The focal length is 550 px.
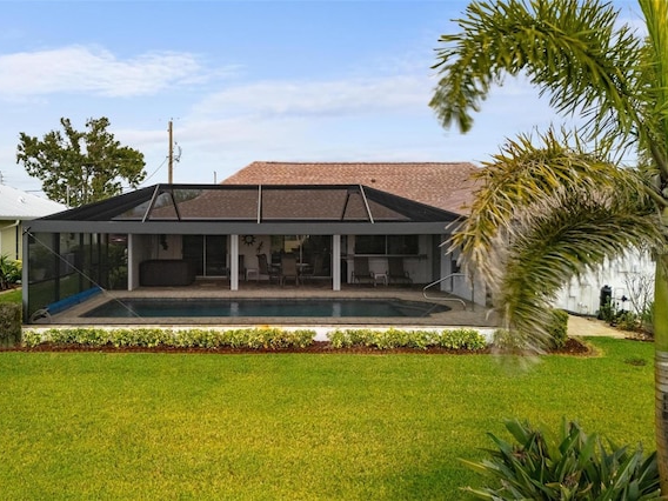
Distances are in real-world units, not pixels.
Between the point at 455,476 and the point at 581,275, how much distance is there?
270 centimetres

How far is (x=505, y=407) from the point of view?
24.4ft

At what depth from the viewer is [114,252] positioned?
724 inches

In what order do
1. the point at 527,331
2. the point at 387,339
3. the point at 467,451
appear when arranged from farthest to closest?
1. the point at 387,339
2. the point at 467,451
3. the point at 527,331

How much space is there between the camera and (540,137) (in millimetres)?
3772

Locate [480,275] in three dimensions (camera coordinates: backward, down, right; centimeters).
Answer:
(-329, 15, 86)

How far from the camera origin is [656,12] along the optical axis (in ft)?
11.6

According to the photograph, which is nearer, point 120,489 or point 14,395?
point 120,489

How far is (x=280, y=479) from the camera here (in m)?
5.23

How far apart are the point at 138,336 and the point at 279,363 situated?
3.11 meters

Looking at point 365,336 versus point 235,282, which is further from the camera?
point 235,282

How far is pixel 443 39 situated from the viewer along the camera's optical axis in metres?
3.62

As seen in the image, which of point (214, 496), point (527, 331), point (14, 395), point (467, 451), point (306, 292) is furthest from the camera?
point (306, 292)

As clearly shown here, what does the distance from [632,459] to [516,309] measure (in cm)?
157

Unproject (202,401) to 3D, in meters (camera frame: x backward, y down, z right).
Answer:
(-7.51, 2.06, -1.78)

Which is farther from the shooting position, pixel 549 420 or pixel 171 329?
pixel 171 329

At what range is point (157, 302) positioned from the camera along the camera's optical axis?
15221mm

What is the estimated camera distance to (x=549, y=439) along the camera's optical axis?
15.1ft

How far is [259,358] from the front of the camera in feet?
33.3

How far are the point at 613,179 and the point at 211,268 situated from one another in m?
18.4

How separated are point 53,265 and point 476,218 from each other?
12441 millimetres

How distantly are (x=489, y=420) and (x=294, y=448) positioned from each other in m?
2.55

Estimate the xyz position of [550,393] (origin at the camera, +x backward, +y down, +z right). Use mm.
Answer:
(-8109, 2073, 3145)
